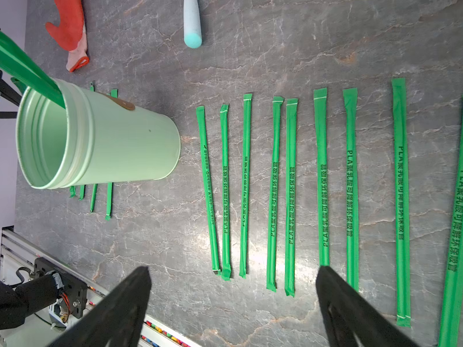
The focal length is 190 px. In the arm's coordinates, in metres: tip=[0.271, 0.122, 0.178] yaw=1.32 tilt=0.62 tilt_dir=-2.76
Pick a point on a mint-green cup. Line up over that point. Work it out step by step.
Mint-green cup: pixel (91, 142)
Going straight down, the gripper lands at: (283, 214)
Offset right in the picture: about -0.164 m
Offset up in the picture: about 0.076 m
Picture right, in the arm's axes = (cos(yaw), sin(yaw)) = (cos(1.32), sin(1.32)) = (0.248, 0.969)
Picture up, in the arm's axes = (-sin(yaw), cos(yaw)) = (-0.969, 0.248)
Move = offset right * picture right + offset up * picture up = -0.164 * (0.248, 0.969) + 0.076 * (-0.969, 0.248) = (-0.114, -0.140) m
Goal = tip + move = (0.271, 0.122) + (-0.114, -0.140) = (0.157, -0.018) m
Distance to move = sqrt((-0.114)^2 + (-0.140)^2) = 0.181 m
Lined up already (within 0.02 m)? 0.181 >= 0.02, so no
